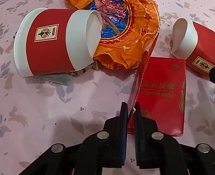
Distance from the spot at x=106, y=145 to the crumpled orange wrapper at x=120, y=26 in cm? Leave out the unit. 14.2
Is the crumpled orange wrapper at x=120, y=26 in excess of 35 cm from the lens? No.
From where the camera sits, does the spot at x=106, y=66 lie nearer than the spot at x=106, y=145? No.
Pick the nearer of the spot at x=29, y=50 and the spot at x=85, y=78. spot at x=29, y=50
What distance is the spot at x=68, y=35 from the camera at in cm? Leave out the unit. 11.5
